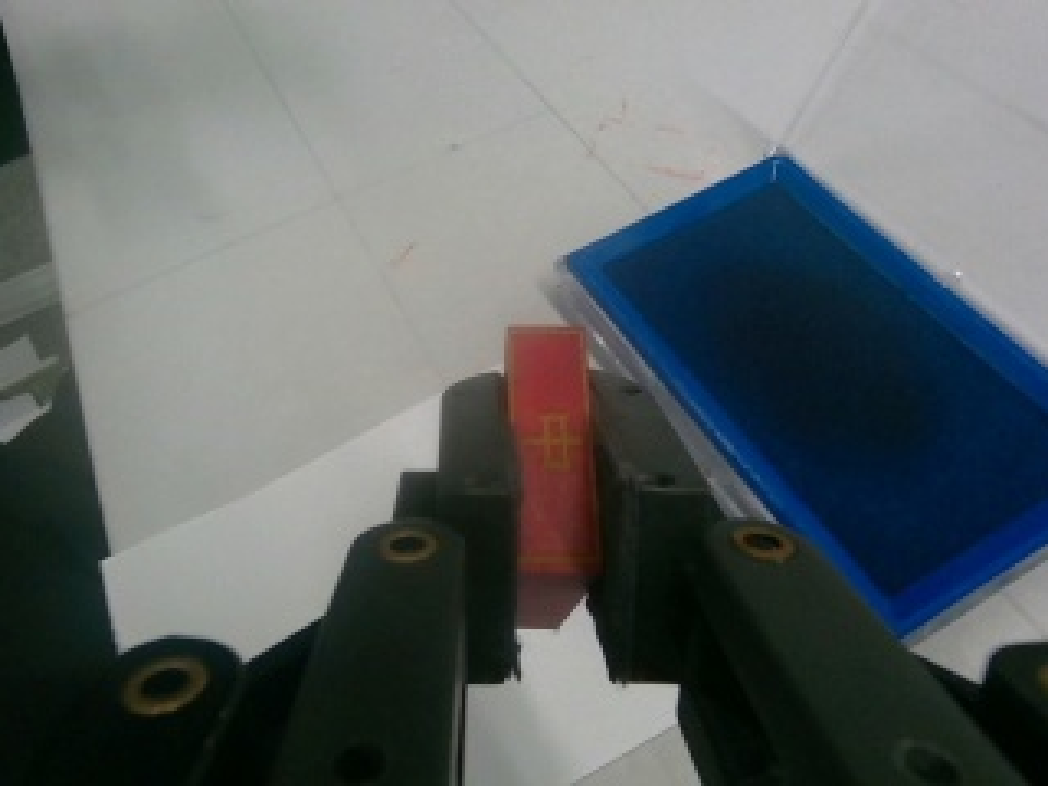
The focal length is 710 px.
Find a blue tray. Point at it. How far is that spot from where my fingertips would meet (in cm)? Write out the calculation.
Where the fingertips would meet: pixel (533, 433), depth ~ 11.2 cm
Blue tray: pixel (915, 447), depth ~ 17.5 cm
Ahead = object depth - fingertip depth = 17.5 - 11.2 = 6.3 cm
Right of the fingertips ~ 9.9 cm
Down from the fingertips ~ 0.7 cm
Total distance = sqrt(ahead**2 + right**2 + down**2) = sqrt(6.3**2 + 9.9**2 + 0.7**2) = 11.8 cm
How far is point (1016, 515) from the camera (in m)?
0.163
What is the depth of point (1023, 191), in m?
0.233
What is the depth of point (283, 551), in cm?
19.6
